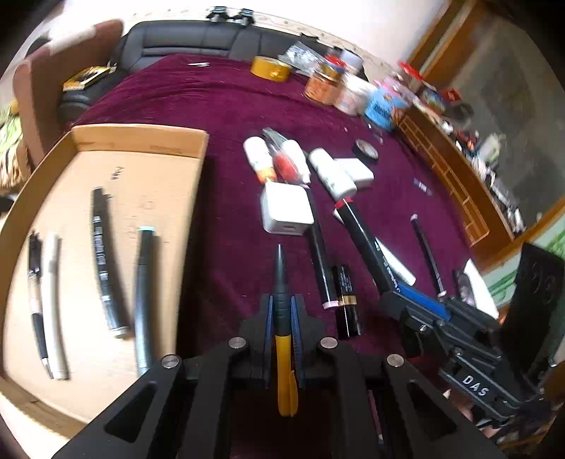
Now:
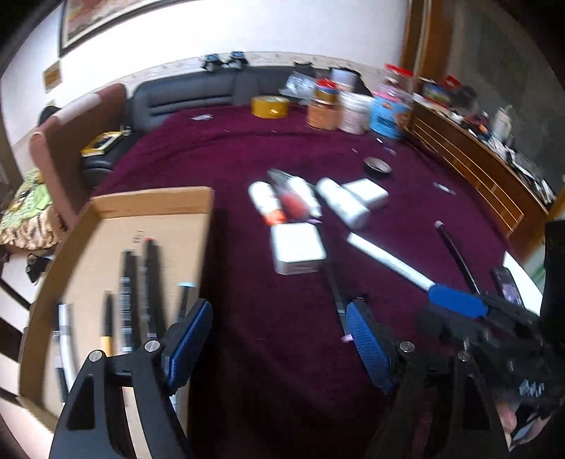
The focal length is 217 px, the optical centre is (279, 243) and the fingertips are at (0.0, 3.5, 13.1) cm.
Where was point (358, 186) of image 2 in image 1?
[349, 163]
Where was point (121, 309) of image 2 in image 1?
[94, 249]
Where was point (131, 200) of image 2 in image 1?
[116, 133]
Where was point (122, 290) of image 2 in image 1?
[94, 230]
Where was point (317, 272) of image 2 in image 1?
[302, 236]
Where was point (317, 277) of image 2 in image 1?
[302, 241]
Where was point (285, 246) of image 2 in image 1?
[275, 205]
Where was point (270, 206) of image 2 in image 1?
[264, 162]
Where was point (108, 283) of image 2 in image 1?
[80, 221]
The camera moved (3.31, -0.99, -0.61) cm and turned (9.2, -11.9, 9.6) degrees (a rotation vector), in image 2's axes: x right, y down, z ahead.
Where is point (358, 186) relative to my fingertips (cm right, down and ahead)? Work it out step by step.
Match in image 1: (349, 163)
Lens distortion: small
Without the rotation = (349, 163) rotated by (-9.2, 11.9, -9.6) degrees = (385, 181)
Shift in x = 385 - 358 = 27 px
Pixels from centre = 385 - 279 = 106 px
Depth = (focal length * move right - pixels from centre * move ahead) / shift = (217 * 3.31 - 106 * (-0.61)) / 27 = (718.27 - (-64.66)) / 27 = 782.93 / 27 = 29.0 cm
Right of the camera ≈ 11.3 cm
Down from the camera ≈ -8.2 cm
From the fingertips = (right, down, depth) - fingertips = (11.3, -8.2, 29.0) - (0.0, 3.5, 13.1) = (11.3, -11.7, 15.9) cm
Would the fingertips close on that exact spot? no
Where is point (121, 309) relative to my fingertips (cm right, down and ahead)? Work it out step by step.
Match in image 1: (94, 249)
Lens distortion: large, but it has little effect on this depth
Without the rotation = (94, 249) rotated by (-9.2, 11.9, -9.6) degrees = (163, 305)
Shift in x = 163 - 121 = 42 px
Pixels from centre = 163 - 279 = -116 px
Depth = (focal length * move right - pixels from centre * move ahead) / shift = (217 * 3.31 - (-116) * (-0.61)) / 42 = (718.27 - 70.76) / 42 = 647.51 / 42 = 15.4 cm
Right of the camera ≈ -14.5 cm
Down from the camera ≈ 6.0 cm
From the fingertips = (right, down, depth) - fingertips = (-14.5, 6.0, 15.4) - (0.0, 3.5, 13.1) = (-14.5, 2.5, 2.3) cm
Would the fingertips close on that exact spot? no
